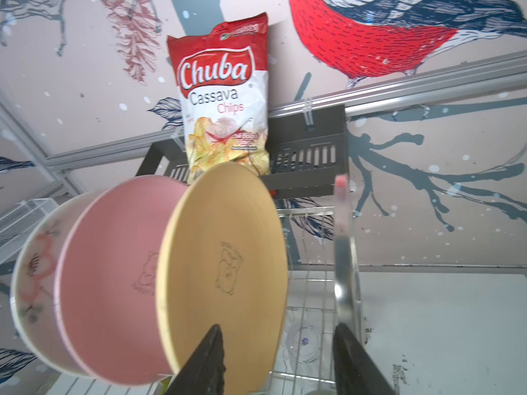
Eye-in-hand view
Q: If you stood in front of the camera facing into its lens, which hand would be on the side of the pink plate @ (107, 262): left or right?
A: right
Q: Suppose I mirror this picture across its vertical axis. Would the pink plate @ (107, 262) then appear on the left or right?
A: right
